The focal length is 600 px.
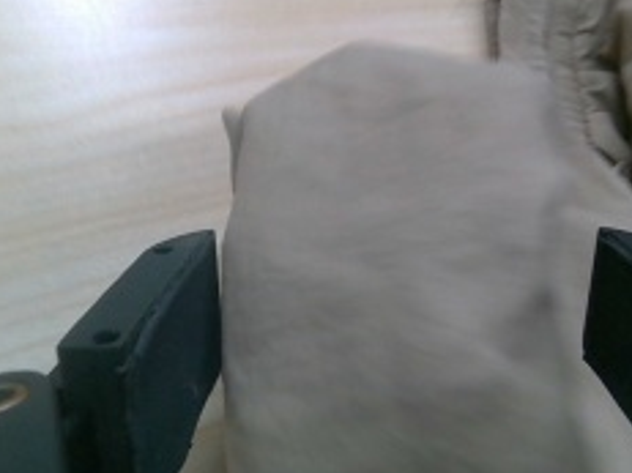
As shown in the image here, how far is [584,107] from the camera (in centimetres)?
28.0

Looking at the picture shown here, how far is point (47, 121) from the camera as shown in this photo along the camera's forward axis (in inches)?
7.18

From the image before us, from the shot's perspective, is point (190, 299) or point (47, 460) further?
point (190, 299)

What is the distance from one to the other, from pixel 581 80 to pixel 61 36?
0.767 feet

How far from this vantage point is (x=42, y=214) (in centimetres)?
16.5

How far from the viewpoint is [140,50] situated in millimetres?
213

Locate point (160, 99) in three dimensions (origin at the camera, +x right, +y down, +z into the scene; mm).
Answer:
(-52, -46, 203)

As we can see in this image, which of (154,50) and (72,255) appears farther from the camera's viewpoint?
(154,50)

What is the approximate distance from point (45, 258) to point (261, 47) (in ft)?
0.407

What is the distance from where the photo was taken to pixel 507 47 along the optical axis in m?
0.297

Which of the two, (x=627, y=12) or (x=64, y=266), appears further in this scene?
(x=627, y=12)

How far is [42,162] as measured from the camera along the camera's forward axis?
174mm

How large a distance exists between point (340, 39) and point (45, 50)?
4.75 inches

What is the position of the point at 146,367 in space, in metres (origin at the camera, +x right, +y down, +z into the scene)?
(-0.020, 0.016, 0.073)

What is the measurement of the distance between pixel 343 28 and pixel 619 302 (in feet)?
0.678

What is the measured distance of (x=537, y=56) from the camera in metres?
0.297

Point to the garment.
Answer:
(398,315)

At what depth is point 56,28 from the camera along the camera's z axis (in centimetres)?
20.4
